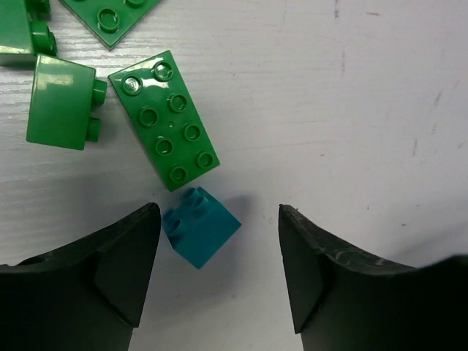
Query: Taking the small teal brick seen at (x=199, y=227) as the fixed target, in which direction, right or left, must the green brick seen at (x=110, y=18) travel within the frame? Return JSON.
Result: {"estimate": "right"}
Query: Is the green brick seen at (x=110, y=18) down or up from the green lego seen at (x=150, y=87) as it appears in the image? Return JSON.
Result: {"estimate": "up"}
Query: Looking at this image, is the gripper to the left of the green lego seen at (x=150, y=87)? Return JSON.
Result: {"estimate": false}
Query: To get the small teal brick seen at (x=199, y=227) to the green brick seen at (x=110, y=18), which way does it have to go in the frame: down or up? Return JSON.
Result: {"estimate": "up"}
